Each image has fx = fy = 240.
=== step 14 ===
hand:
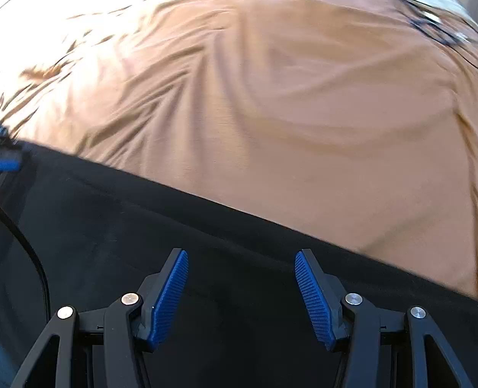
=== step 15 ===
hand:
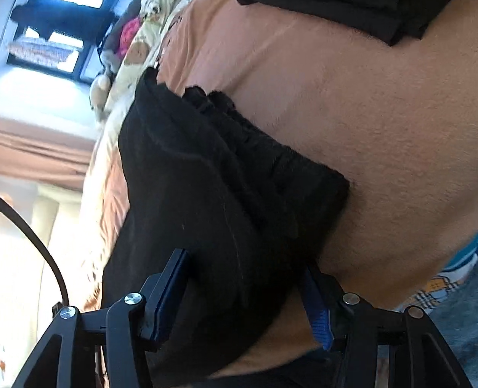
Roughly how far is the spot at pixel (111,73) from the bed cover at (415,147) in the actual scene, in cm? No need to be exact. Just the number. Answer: 186
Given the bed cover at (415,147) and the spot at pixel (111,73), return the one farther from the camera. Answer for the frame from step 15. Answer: spot at pixel (111,73)
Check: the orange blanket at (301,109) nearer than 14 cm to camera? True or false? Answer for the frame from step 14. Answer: False
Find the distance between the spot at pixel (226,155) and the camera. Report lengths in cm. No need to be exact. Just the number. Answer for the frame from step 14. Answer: 23
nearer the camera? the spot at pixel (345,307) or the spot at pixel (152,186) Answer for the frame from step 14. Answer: spot at pixel (345,307)
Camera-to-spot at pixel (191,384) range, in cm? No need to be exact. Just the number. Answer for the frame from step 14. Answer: 13
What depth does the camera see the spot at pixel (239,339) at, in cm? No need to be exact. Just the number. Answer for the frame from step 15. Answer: 11
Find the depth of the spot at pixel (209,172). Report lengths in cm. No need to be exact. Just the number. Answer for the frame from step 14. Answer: 22
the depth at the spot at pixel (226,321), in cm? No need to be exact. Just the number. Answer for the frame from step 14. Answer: 15
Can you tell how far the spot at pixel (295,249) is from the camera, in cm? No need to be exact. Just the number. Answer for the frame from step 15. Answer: 10
